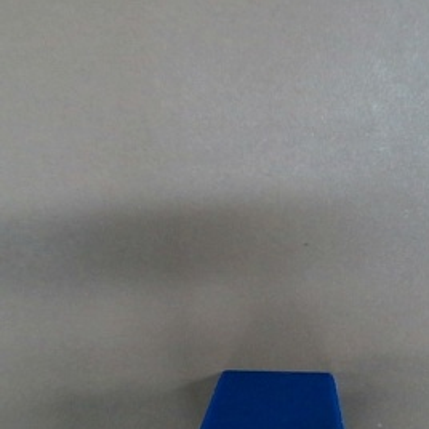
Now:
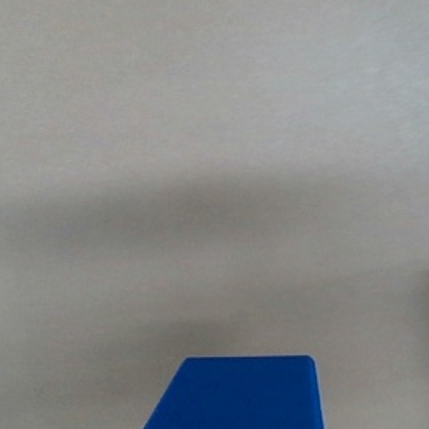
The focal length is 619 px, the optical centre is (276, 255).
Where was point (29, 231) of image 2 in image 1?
[211, 261]
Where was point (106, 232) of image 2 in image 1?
[315, 264]
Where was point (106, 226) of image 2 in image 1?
[316, 256]
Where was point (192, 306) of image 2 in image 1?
[423, 363]
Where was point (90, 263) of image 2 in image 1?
[290, 304]
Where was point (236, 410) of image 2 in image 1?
moved
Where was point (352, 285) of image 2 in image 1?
out of view
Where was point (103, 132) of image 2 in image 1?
[322, 131]
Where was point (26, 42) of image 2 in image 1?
[227, 11]
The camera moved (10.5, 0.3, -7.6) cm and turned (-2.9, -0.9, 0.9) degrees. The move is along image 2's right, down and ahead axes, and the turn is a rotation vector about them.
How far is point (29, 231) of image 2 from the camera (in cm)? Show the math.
In image 1: (211, 261)
Lens distortion: small
With the camera's turn undone = (211, 261) rotated by (2.9, 0.9, -0.9) degrees = (221, 231)
Disparity in x = 221 - 29 = 192 px
Pixels from centre = 221 - 276 = -55 px
Depth = (focal length · move right - pixels from centre · move ahead) / disparity = (619 · 10.5 - (-55) · (-7.6)) / 192 = (6499.5 - 418) / 192 = 6081.5 / 192 = 31.7 cm
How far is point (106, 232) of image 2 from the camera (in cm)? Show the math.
In image 1: (315, 264)
Lens distortion: small
With the camera's turn undone = (315, 264) rotated by (2.9, 0.9, -0.9) degrees = (325, 232)
Disparity in x = 325 - 106 = 219 px
Pixels from centre = 325 - 276 = 49 px
Depth = (focal length · move right - pixels from centre · move ahead) / disparity = (619 · 10.5 - 49 · (-7.6)) / 219 = (6499.5 - (-372.4)) / 219 = 6871.9 / 219 = 31.4 cm
